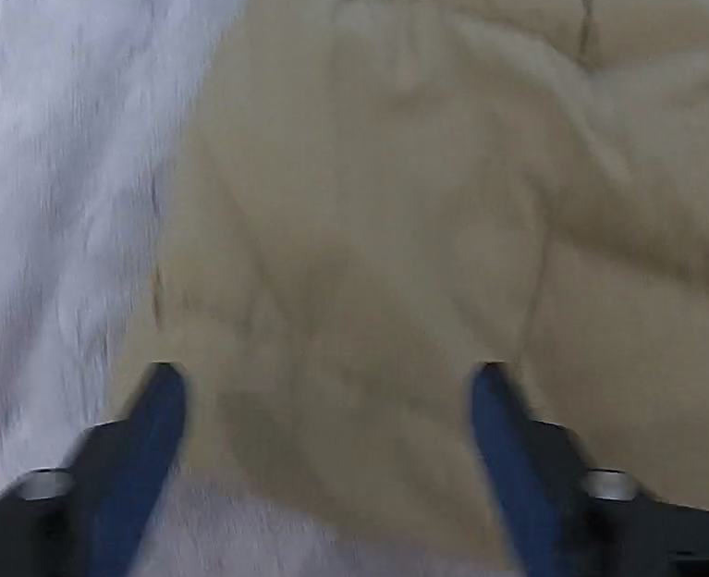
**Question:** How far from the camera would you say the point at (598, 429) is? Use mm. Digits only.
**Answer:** 158

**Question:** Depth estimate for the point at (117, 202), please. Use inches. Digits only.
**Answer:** 7.8

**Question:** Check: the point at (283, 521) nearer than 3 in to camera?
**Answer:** Nope.

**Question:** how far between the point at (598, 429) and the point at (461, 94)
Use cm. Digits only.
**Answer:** 11.1

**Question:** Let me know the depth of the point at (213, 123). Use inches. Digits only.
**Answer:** 6.7

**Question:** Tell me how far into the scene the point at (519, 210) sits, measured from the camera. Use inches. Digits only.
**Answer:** 6.5

